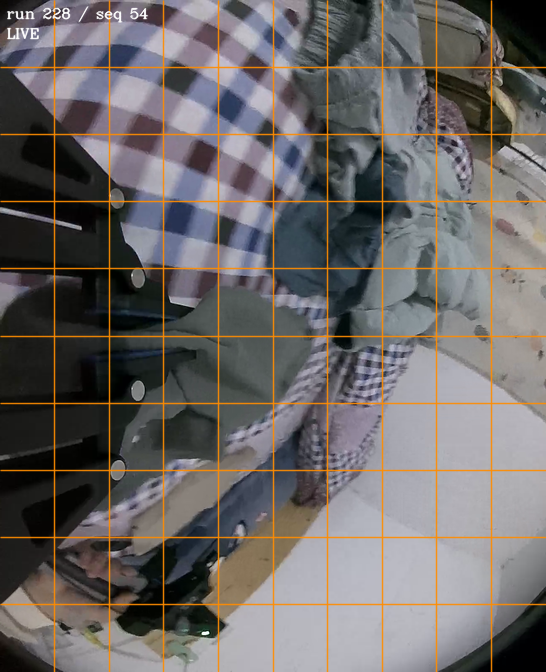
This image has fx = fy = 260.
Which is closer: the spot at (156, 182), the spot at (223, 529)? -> Pretty sure it's the spot at (156, 182).
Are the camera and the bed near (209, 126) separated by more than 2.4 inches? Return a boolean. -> True
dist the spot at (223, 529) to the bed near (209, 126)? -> Roughly 36.8 inches in a straight line.
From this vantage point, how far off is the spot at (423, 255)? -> It's roughly 18.1 inches from the lens.
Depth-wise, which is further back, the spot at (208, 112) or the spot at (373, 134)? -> The spot at (373, 134) is more distant.
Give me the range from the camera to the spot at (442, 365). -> About 41.5 inches.
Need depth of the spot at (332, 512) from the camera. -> I'd say 46.6 inches.
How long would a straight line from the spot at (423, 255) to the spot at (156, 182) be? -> Estimated: 21.4 inches.
